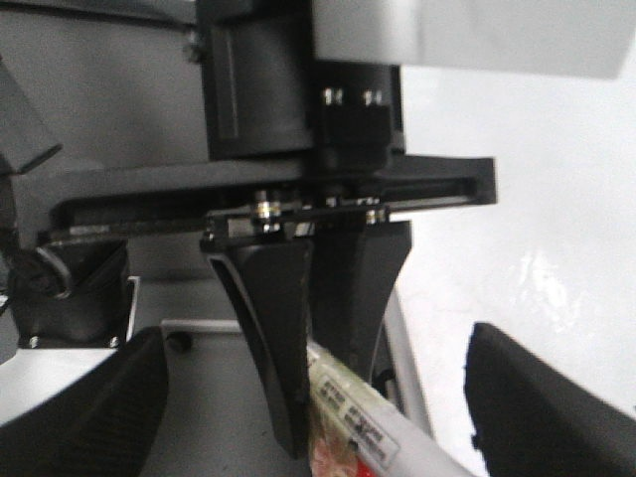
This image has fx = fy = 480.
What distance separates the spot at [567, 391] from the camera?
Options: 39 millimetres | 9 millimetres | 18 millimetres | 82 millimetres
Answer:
82 millimetres
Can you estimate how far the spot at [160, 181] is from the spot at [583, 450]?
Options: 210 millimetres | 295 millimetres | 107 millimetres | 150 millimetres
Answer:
107 millimetres
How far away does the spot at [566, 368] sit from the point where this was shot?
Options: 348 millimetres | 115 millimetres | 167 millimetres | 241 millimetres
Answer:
348 millimetres
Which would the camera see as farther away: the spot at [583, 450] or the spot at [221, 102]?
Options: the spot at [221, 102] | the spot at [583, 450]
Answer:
the spot at [221, 102]
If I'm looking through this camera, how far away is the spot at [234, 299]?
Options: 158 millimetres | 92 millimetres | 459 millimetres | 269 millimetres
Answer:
158 millimetres
